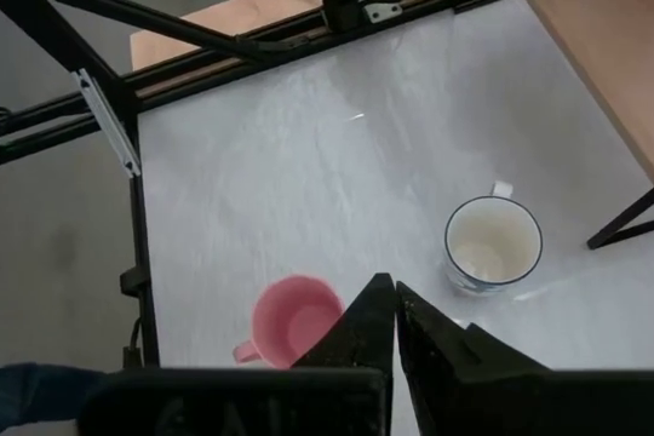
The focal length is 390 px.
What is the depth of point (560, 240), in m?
0.447
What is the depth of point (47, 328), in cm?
141.1
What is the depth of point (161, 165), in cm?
56.9
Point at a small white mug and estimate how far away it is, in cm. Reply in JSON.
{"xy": [494, 244], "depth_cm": 35.3}
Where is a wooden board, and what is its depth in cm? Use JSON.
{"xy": [647, 47], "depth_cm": 35.3}
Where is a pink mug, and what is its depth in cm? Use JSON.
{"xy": [297, 310], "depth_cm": 43.6}
